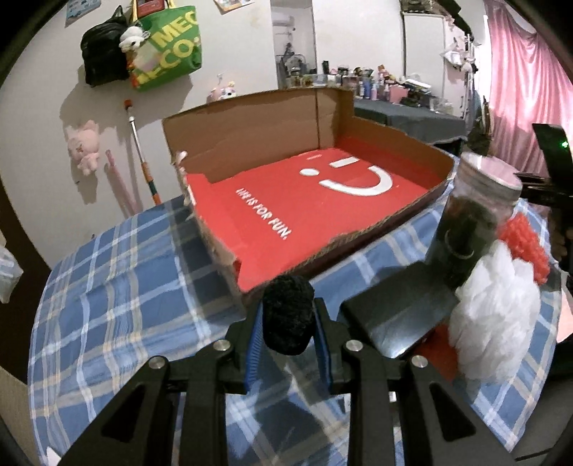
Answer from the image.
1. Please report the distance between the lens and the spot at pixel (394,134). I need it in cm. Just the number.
32.4
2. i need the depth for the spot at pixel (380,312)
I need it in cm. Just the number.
10.2
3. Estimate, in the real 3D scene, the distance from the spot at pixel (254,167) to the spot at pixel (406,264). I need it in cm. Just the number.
30.3
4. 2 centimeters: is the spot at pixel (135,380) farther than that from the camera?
Yes
